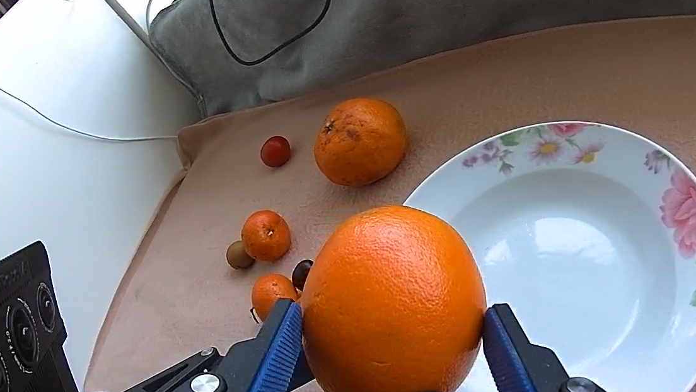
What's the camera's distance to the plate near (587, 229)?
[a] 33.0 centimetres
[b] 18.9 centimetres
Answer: b
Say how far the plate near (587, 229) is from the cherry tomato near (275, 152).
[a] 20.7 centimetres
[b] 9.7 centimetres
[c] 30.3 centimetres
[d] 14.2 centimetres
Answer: c
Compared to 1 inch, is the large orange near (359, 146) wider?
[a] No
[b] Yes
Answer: b
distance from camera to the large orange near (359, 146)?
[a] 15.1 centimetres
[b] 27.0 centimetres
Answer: b
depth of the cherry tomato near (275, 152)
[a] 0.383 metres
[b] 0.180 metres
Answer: a
